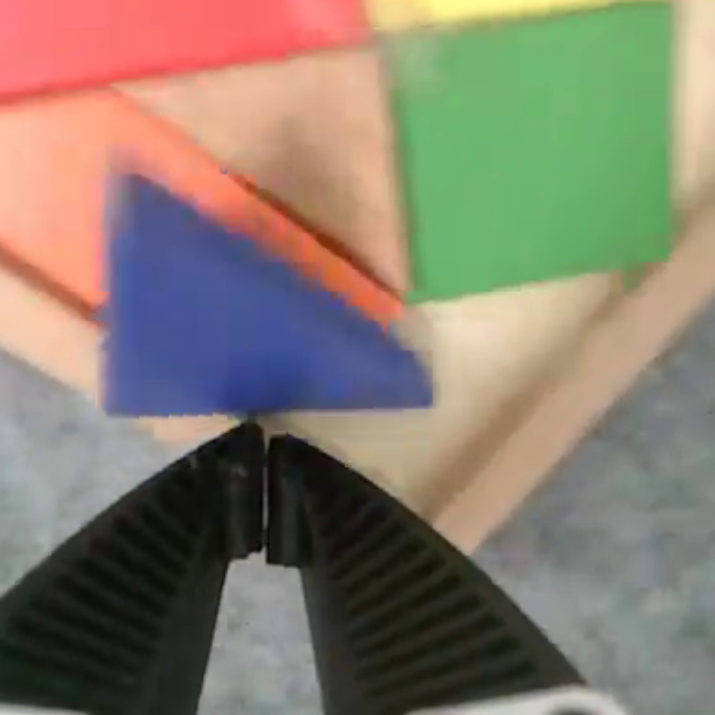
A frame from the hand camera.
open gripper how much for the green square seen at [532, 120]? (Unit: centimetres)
3.7 cm.
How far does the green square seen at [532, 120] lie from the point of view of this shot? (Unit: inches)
4.3 in.
